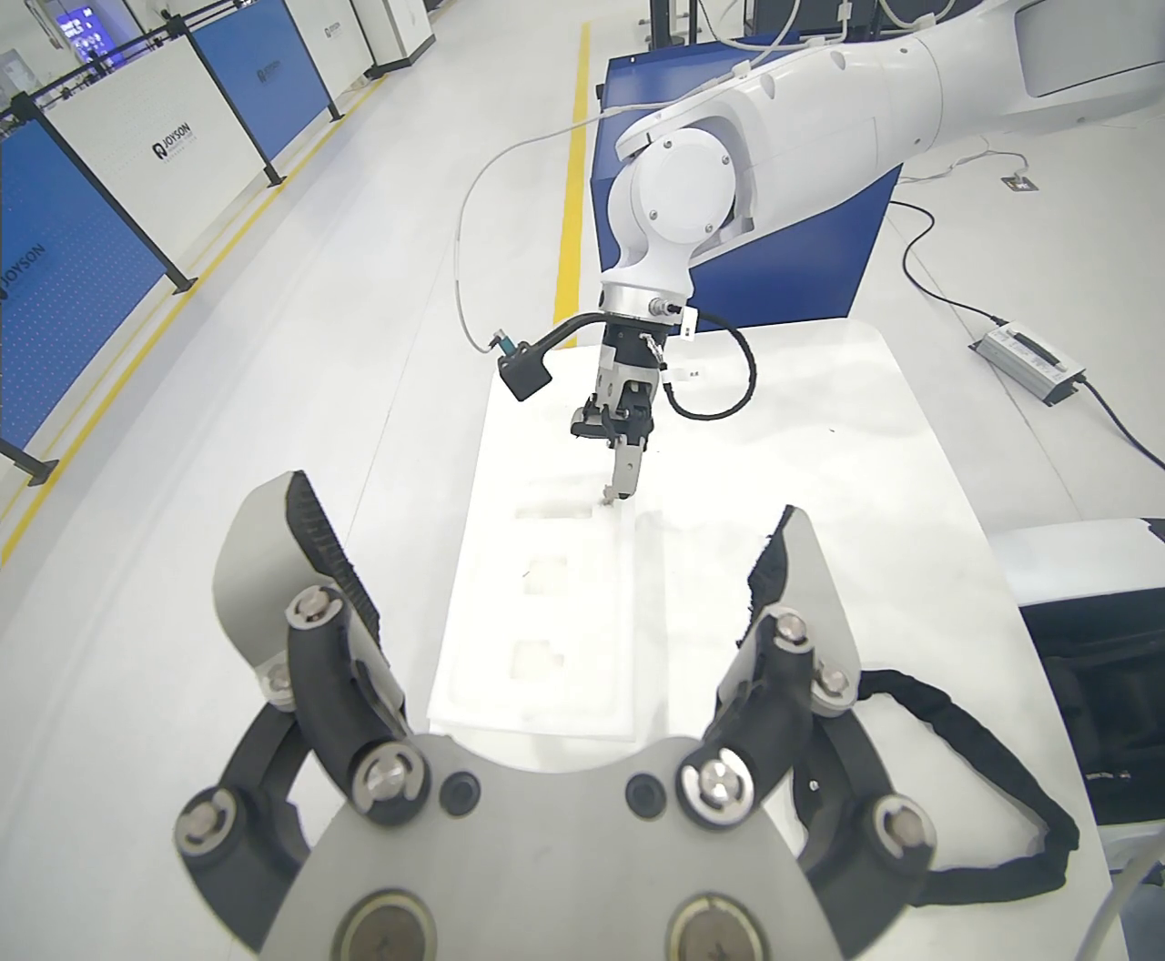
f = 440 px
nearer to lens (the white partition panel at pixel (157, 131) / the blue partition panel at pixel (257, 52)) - the white partition panel
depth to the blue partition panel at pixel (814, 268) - 0.648m
